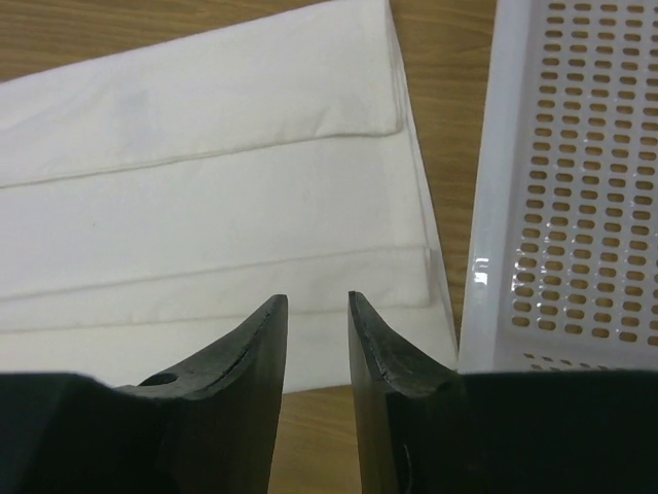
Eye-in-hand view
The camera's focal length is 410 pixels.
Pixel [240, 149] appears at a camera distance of 29.3 cm.
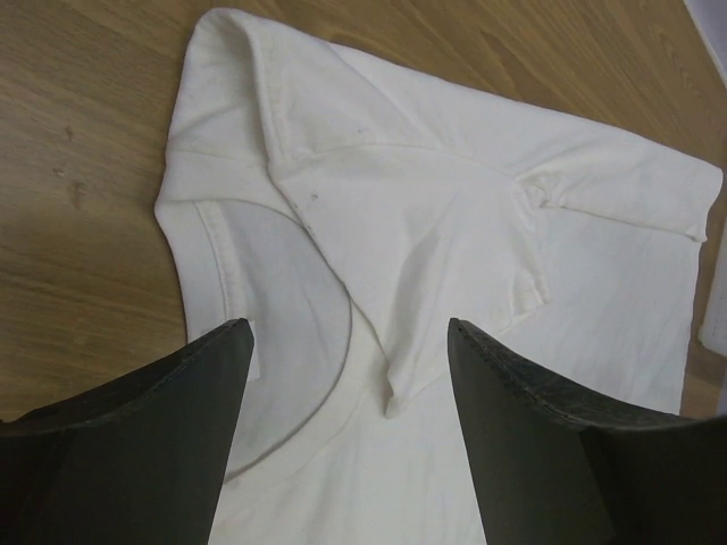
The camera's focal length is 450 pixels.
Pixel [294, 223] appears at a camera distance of 24.3 cm.
